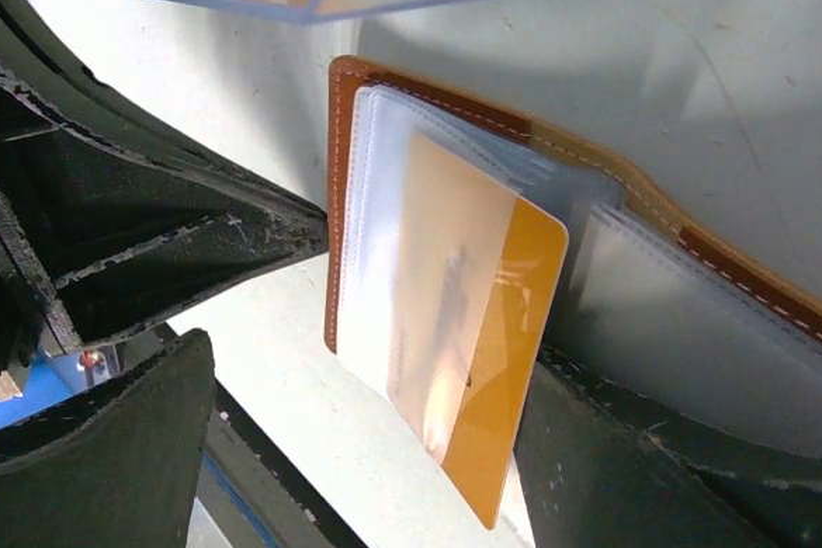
the gold card offset from gripper (L/R): Right 2.7 cm.
